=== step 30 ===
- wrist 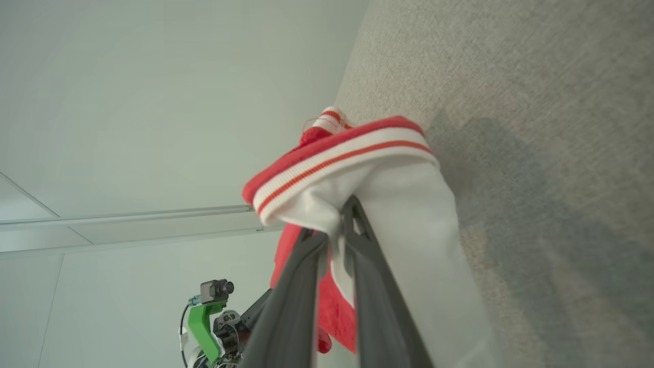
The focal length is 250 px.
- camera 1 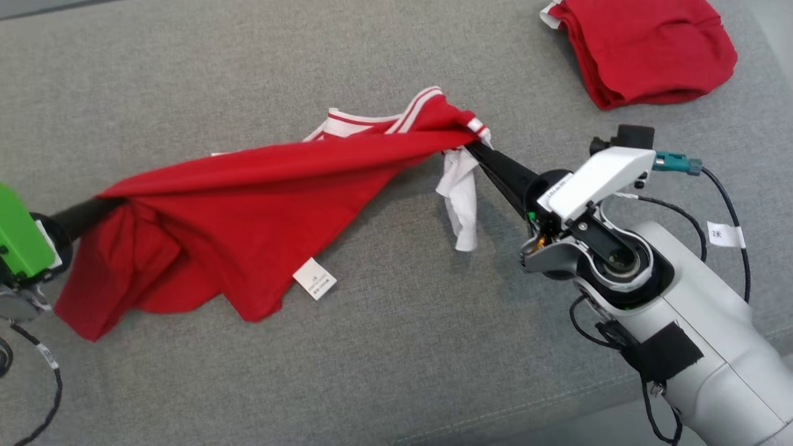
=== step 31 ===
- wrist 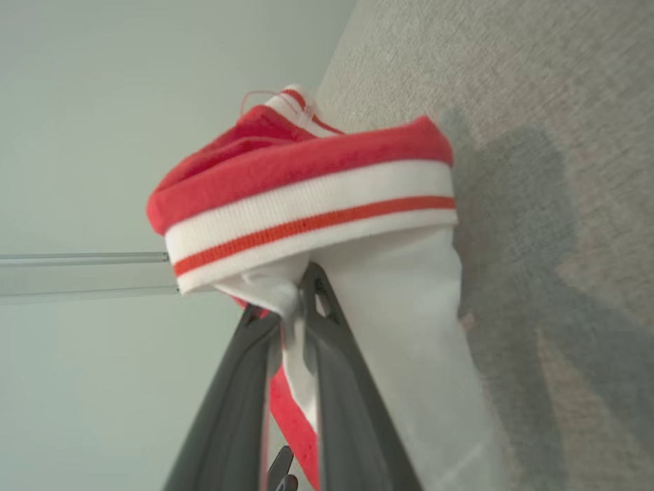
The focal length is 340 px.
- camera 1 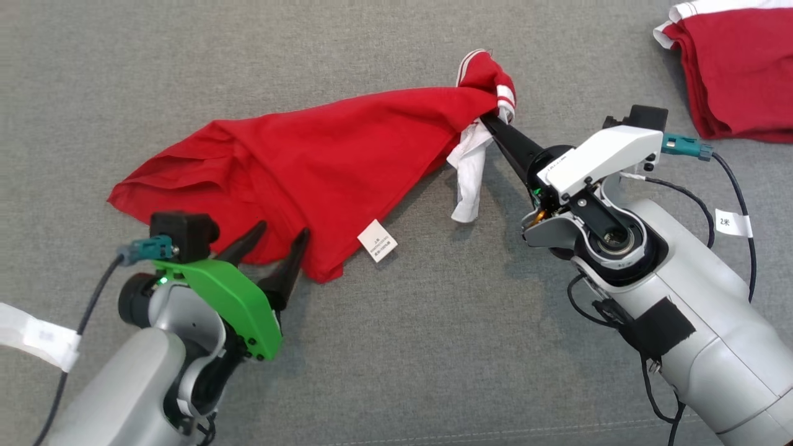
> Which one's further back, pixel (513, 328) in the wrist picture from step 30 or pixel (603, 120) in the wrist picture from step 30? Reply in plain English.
Pixel (513, 328) in the wrist picture from step 30 lies farther out.
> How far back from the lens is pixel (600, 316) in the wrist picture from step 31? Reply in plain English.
Somewhere near 11.6cm.
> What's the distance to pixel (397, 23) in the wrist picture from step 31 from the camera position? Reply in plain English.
It's 20.1cm away.
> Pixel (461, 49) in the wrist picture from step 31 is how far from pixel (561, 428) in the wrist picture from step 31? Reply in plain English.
Looks like 15.6cm.
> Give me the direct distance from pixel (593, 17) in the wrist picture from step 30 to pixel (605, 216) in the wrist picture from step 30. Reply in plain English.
approx 7.5cm
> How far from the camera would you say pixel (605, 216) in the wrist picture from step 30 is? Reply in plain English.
Its depth is about 9.1cm.
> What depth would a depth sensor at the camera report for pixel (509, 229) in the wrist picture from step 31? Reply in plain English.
14.2cm, roughly.
